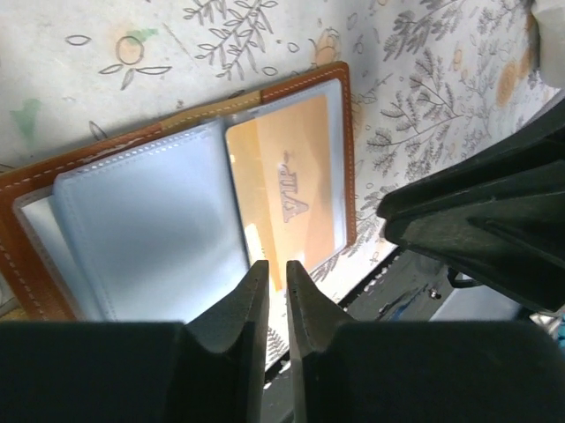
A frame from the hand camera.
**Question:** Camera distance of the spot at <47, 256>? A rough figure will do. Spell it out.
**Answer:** Eleven centimetres.

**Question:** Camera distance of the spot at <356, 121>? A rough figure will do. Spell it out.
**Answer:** Twenty centimetres.

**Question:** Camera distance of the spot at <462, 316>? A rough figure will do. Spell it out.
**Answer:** Forty-five centimetres.

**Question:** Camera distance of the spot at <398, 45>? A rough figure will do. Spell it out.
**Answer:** Twenty-one centimetres.

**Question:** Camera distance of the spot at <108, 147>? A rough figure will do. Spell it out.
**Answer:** Twelve centimetres.

